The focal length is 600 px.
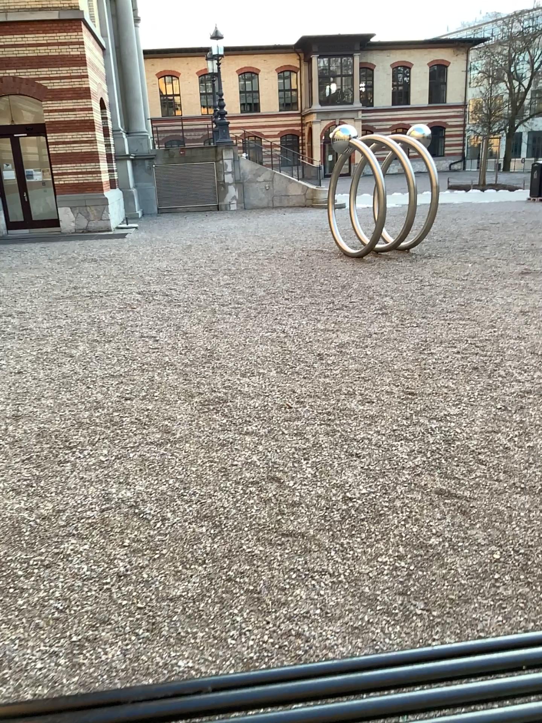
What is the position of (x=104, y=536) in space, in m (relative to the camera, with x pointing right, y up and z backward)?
(-0.76, -0.84, -2.74)

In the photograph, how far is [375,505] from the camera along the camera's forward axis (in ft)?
9.58

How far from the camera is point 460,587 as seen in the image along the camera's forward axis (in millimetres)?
2334

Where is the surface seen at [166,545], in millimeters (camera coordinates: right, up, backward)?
(-461, -854, -2672)

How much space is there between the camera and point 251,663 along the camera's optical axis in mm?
1999

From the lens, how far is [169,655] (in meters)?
2.06

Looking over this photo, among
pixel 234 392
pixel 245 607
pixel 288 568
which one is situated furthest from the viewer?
pixel 234 392

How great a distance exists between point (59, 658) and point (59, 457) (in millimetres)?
1616

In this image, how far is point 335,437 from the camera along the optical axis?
12.0 feet

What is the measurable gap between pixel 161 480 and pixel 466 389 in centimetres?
230

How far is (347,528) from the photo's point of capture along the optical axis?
2.75 meters

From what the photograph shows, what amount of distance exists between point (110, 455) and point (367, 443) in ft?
5.01

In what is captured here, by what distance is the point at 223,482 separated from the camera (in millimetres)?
3184

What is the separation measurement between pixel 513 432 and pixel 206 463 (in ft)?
6.14

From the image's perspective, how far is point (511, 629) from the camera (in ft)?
6.87

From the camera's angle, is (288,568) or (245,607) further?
(288,568)

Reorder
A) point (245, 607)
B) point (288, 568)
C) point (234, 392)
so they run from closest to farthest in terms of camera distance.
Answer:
1. point (245, 607)
2. point (288, 568)
3. point (234, 392)

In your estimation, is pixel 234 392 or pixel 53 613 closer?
pixel 53 613

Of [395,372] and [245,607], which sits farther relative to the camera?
[395,372]

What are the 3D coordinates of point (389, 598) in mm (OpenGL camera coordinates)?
(458, -938, -2291)

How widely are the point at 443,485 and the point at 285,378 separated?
1841 mm

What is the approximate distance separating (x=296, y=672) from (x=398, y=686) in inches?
9.2

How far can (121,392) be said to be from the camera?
450cm
